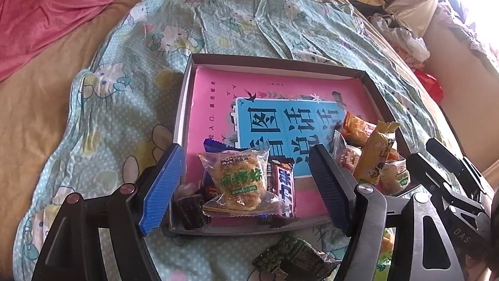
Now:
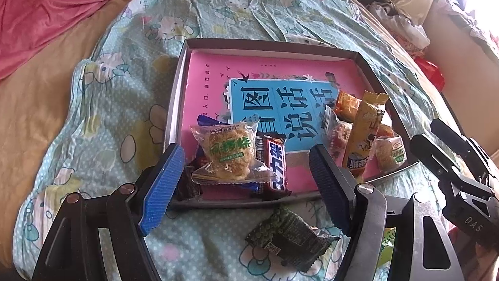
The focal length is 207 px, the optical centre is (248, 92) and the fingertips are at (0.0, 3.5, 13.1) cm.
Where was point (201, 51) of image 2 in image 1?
[206, 67]
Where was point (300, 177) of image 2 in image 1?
[308, 202]
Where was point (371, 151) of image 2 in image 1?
[378, 177]
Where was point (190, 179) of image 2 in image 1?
[200, 210]
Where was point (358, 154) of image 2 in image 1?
[366, 181]
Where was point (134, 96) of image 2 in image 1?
[136, 114]
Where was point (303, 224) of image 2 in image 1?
[312, 251]
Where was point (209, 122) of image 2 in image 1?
[217, 147]
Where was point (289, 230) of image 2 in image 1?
[297, 257]
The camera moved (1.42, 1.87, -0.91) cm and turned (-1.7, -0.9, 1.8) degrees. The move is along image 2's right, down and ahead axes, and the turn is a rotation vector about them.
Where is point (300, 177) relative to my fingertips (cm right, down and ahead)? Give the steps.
Same point in image 1: (308, 202)
Lens distortion: too large to triangulate
Depth by eye ≈ 20.3 cm
Right of the camera ≈ 5.5 cm
Down from the camera ≈ 9.0 cm
From the fingertips = (right, down, depth) - fingertips = (5.5, 9.0, 20.3) - (0.0, 3.5, 13.1) = (5.5, 5.5, 7.2) cm
Between the fingers? no
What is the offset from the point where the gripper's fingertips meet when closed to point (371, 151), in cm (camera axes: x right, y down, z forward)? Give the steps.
Same point in image 1: (378, 177)
Lens distortion: too large to triangulate
Depth by eye ≈ 20.0 cm
Right of the camera ≈ 14.0 cm
Down from the camera ≈ 6.7 cm
From the fingertips = (right, down, depth) - fingertips = (14.0, 6.7, 20.0) - (0.0, 3.5, 13.1) = (14.0, 3.2, 6.9) cm
Between the fingers? no
